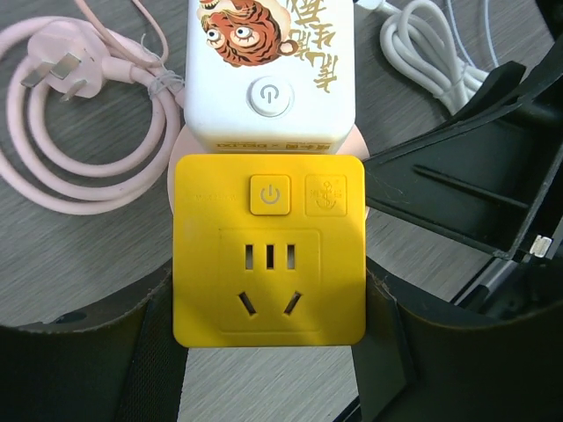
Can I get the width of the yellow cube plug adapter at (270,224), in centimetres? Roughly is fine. 6 cm
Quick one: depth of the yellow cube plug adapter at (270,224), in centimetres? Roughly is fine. 11 cm
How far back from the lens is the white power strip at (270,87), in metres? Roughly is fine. 0.11 m
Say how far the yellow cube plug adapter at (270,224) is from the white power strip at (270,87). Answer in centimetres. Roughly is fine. 4 cm
